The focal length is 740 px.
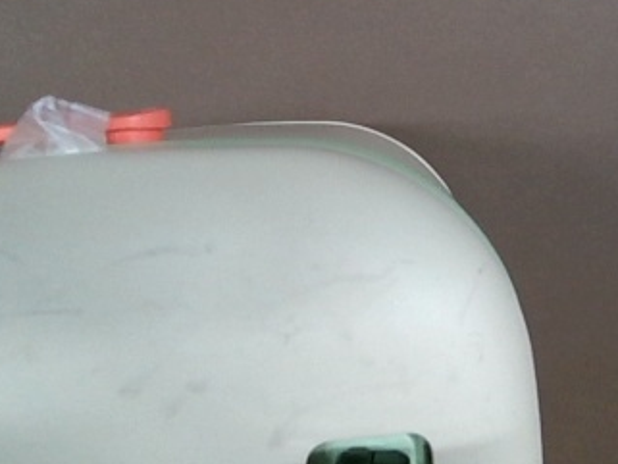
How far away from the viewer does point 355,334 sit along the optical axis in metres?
0.151

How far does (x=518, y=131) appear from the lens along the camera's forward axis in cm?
31.6

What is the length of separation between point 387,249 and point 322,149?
2.8 centimetres

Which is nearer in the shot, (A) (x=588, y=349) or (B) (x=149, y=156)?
(B) (x=149, y=156)

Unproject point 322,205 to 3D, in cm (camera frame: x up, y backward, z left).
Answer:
(0.6, -15.2, -0.3)

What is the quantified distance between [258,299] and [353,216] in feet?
0.082

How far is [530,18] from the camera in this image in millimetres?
305

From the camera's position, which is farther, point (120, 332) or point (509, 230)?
point (509, 230)

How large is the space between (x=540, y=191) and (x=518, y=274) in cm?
3.9

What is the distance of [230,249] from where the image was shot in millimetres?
152

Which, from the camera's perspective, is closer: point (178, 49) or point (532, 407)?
point (532, 407)

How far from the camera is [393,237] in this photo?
0.151 meters

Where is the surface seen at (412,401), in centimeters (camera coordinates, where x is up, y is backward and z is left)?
(-3.5, -15.3, -2.2)

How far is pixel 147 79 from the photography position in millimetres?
332

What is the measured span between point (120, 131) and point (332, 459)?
9.1cm

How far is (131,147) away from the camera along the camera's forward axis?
17.6 centimetres

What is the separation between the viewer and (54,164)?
0.547 feet
